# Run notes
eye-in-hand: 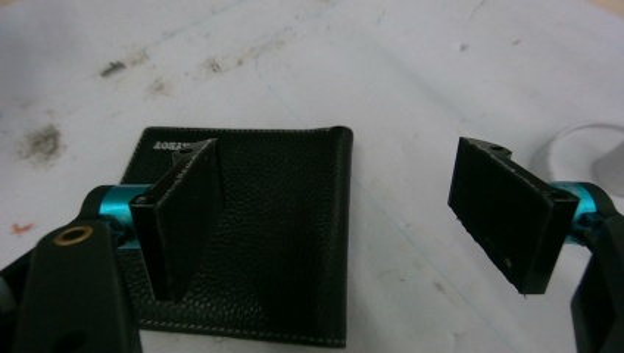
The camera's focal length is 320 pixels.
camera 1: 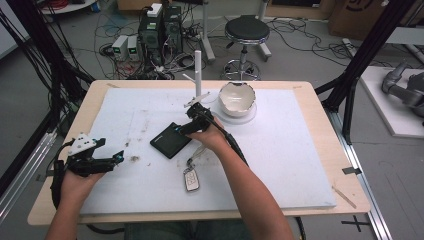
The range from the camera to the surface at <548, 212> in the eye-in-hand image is 7 centimetres.
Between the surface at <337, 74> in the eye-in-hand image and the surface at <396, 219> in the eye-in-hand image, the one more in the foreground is the surface at <396, 219> in the eye-in-hand image.
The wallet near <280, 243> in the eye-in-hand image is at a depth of 13 centimetres.
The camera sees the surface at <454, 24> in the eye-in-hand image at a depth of 21 centimetres.
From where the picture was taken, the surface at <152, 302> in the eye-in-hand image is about 12 centimetres away.
